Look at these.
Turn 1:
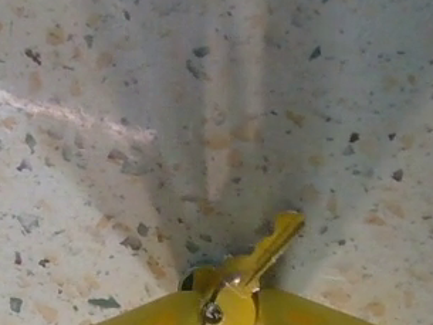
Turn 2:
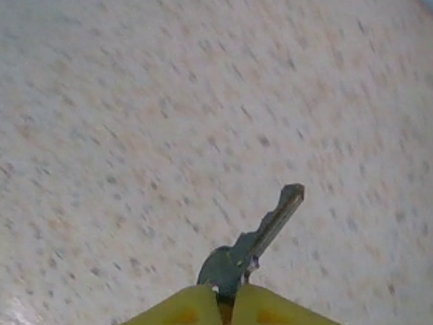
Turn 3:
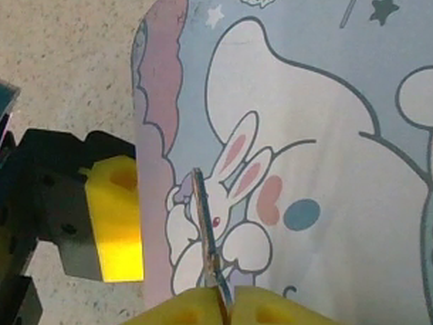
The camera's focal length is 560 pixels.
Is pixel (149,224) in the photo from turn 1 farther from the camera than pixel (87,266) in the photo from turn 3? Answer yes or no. No
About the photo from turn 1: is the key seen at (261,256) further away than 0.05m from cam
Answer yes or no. Yes
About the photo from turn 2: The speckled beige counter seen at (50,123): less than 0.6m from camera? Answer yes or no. Yes
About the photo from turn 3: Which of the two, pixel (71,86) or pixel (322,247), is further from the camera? Pixel (71,86)
